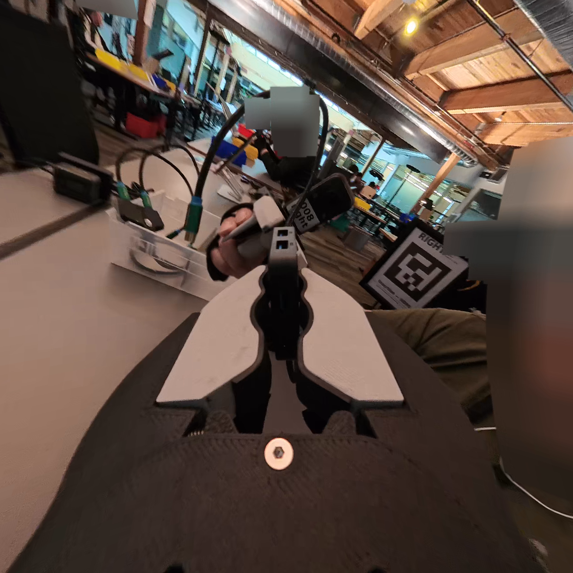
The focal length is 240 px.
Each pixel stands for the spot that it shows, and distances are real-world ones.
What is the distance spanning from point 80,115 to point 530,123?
7146 mm

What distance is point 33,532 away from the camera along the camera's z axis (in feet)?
0.614

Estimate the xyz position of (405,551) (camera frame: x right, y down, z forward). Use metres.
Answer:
(0.019, 0.042, 0.038)

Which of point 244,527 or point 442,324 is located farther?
point 442,324

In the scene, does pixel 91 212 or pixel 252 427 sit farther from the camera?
pixel 91 212

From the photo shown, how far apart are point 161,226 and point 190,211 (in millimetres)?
197

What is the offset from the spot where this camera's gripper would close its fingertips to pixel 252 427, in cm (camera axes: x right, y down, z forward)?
(-4.6, 20.2, 18.7)

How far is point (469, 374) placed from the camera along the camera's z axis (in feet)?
1.223

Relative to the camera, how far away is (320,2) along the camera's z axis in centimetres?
444.3

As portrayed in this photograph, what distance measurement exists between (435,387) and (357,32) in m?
6.434

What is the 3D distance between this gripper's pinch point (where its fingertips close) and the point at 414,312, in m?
0.438

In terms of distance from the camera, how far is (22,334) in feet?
0.955

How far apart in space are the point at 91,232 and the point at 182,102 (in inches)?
229.40

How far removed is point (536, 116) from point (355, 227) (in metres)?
3.861

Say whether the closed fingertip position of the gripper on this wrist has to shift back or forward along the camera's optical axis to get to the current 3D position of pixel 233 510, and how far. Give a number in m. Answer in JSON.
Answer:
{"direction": "back", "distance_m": 0.102}

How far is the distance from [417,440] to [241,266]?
24.5cm

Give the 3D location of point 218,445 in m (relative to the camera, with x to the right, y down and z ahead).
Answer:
(-0.014, 0.034, 0.051)

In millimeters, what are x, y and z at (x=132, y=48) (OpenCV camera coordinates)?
(-2898, -4492, 4537)

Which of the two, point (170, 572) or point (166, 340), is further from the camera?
point (166, 340)

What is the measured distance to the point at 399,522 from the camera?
4.1cm

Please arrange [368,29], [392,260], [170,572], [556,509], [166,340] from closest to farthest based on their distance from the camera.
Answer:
[170,572] < [166,340] < [556,509] < [392,260] < [368,29]

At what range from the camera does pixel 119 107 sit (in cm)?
337.2

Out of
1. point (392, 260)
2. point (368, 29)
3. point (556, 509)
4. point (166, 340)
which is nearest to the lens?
point (166, 340)

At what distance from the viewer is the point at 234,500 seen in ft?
0.141

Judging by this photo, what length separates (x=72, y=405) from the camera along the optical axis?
259 millimetres

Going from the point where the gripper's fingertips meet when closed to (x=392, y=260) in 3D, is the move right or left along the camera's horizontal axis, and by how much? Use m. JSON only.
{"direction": "right", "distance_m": 0.386}

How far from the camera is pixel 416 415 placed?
6.1cm
